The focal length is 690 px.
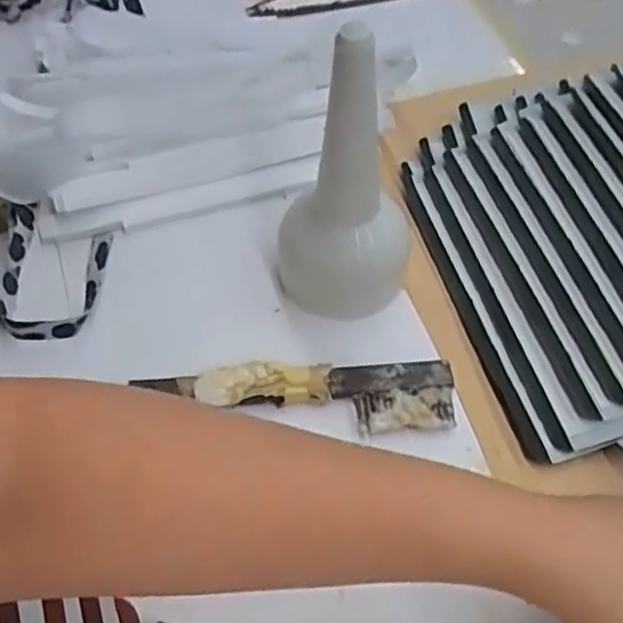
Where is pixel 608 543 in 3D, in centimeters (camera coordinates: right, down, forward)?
(11.4, 8.9, 27.0)

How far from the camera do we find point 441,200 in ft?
1.677

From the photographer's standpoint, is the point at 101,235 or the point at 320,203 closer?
the point at 320,203

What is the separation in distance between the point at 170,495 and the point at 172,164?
0.329 metres

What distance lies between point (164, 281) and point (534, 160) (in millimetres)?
290

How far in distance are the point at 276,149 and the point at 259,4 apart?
0.677 ft

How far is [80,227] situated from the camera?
1.639 ft

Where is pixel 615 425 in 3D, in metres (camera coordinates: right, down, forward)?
(0.173, 0.065, 0.400)

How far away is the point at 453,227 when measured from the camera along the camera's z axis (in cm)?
49.2

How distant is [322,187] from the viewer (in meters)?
0.406

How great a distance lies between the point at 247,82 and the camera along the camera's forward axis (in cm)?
54.7

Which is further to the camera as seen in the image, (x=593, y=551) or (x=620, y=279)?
(x=620, y=279)

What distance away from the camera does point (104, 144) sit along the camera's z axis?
523mm

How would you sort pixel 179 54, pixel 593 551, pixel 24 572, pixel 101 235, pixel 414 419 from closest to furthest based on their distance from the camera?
pixel 24 572 → pixel 593 551 → pixel 414 419 → pixel 101 235 → pixel 179 54

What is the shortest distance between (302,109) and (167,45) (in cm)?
14.0

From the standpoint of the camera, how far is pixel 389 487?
26.3 cm

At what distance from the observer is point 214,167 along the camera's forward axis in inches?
20.58

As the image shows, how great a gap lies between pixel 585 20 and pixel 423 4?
15.0 cm

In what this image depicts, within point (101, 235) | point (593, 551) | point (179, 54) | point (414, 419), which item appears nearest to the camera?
point (593, 551)

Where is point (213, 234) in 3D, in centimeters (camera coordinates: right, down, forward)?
(-7.4, -5.9, 52.2)

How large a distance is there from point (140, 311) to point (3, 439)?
31.8 centimetres

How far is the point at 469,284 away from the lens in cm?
46.7

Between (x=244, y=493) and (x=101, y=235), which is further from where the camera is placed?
(x=101, y=235)
